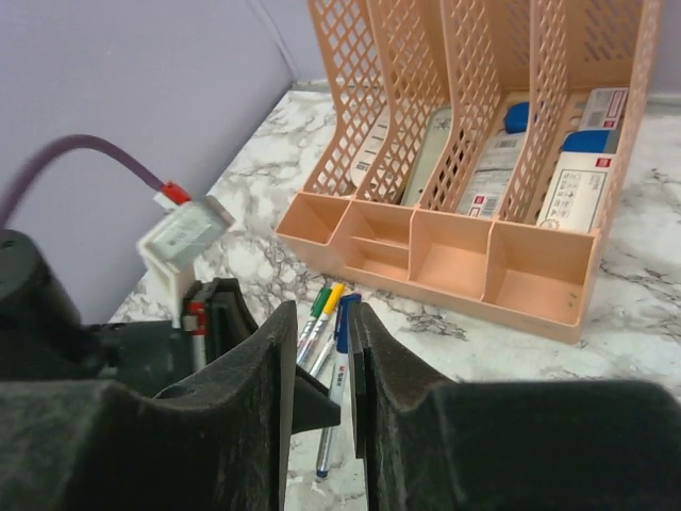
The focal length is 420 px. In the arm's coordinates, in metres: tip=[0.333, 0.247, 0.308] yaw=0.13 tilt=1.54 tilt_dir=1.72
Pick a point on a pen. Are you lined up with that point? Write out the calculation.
Pen: pixel (317, 329)
Spot straight below the gripper: (474, 462)
Offset right in the picture ≈ -0.150 m
Offset up in the picture ≈ 0.159 m
Picture right, in the arm's axes = (cos(yaw), sin(yaw)) = (cos(0.13), sin(0.13)) = (0.992, 0.130)
Picture up, in the arm's axes = (-sin(yaw), cos(yaw)) = (-0.130, 0.992)
Move = offset right × picture right + offset up × picture up = -0.150 × (0.992, 0.130) + 0.159 × (-0.130, 0.992) = (-0.169, 0.138) m
Target = tip + move = (0.333, 0.247) + (-0.169, 0.138) = (0.164, 0.385) m
Length of the move = √((-0.169)² + 0.138²) = 0.218 m
Lined up (within 0.02 m)? 0.218 ≥ 0.02, so no
